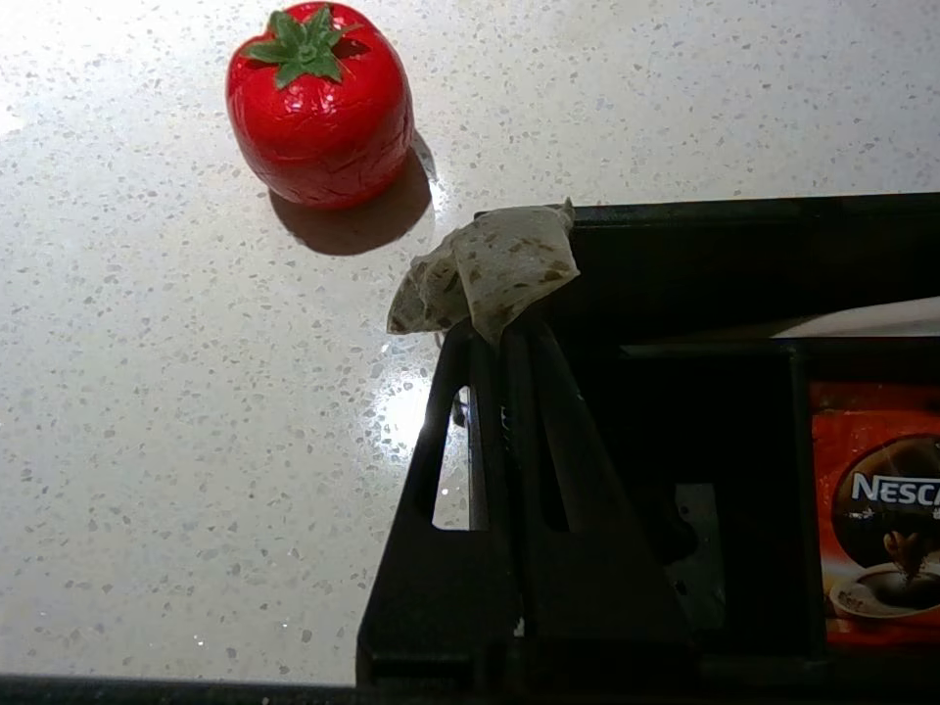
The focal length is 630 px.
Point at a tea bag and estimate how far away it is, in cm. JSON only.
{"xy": [487, 268], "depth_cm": 11.0}
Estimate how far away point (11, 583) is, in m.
0.240
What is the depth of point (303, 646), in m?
0.221
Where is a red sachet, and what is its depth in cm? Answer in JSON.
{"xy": [929, 515], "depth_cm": 17.2}
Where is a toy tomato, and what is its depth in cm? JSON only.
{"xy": [320, 102], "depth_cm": 22.5}
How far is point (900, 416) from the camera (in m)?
0.171
